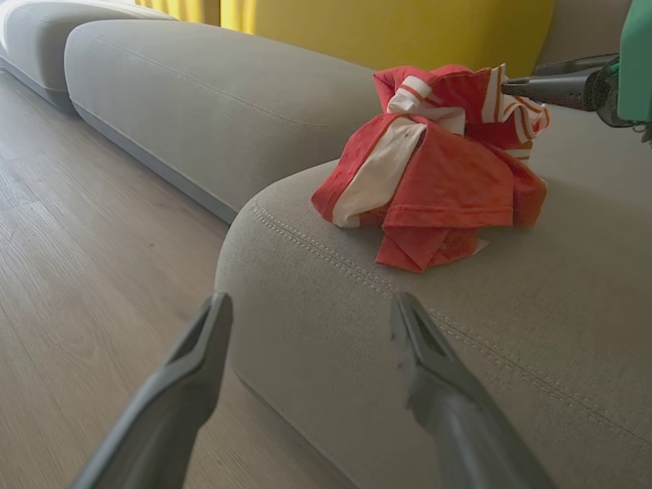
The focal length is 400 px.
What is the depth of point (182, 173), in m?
0.988
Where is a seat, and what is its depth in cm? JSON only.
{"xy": [578, 302], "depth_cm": 33.8}
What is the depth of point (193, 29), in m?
1.234
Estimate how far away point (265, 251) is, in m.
0.428
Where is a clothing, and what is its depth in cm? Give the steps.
Pixel: (439, 163)
Opposite edges: (394, 266), (496, 67)
Size in the image = sqrt((496 - 394)^2 + (266 - 67)^2) = 224 px
Actual size: about 18.8 cm
Distance = focal length * actual size / size in the image = 400 * 18.8 / 224 = 33.6 cm
